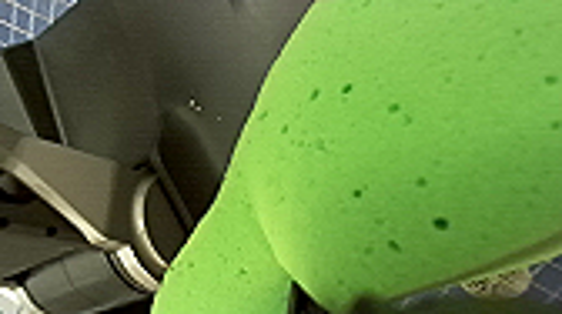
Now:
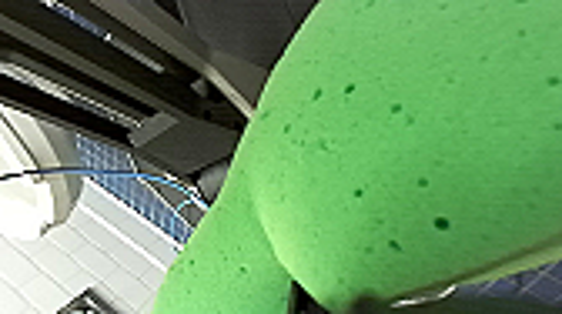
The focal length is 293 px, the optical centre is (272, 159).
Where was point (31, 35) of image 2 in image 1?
out of view
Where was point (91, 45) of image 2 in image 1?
out of view
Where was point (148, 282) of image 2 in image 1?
out of view
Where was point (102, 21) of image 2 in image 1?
out of view
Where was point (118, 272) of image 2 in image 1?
out of view
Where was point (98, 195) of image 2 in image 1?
out of view
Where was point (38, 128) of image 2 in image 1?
out of view
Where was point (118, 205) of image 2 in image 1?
out of view
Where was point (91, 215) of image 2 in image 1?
out of view
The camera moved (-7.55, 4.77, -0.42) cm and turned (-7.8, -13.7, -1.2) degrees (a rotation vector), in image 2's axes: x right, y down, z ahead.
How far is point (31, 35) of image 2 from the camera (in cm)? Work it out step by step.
Match in image 1: out of view, so can't triangulate
Estimated depth ≈ 16.6 cm
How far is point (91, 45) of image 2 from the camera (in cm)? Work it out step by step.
Match in image 1: out of view, so can't triangulate
Estimated depth ≈ 19.0 cm
